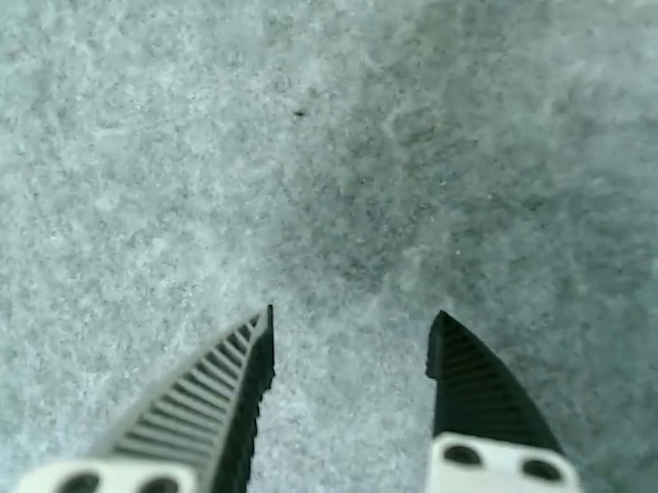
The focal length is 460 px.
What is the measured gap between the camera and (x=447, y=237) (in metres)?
0.14

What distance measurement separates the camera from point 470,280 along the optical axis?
13.7 cm

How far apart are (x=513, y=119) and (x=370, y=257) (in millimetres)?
56

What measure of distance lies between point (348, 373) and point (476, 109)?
8.8 centimetres

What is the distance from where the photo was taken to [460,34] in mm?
133

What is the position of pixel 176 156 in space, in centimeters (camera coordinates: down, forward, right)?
(-3.0, 15.4, -5.0)

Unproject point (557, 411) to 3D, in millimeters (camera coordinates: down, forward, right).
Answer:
(48, 135, 67)

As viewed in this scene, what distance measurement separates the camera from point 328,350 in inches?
5.82

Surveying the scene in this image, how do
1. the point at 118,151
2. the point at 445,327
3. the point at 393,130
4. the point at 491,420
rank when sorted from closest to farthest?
the point at 491,420 → the point at 445,327 → the point at 393,130 → the point at 118,151

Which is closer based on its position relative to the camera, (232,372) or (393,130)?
(232,372)

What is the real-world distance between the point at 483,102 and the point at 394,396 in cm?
9.2

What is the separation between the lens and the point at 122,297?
163 mm

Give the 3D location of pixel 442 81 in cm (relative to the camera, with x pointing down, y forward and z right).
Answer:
(-4.8, 13.5, 3.3)

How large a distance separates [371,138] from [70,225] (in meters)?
0.11

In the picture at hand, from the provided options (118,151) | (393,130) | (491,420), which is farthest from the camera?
(118,151)

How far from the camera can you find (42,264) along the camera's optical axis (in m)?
0.17

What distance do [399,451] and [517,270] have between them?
0.07 meters

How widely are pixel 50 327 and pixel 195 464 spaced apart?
12.4 centimetres

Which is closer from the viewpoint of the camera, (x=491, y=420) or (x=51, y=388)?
(x=491, y=420)

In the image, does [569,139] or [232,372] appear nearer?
[232,372]

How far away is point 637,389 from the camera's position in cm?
13.0

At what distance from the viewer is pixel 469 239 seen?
136 mm

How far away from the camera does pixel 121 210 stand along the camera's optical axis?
0.16 metres
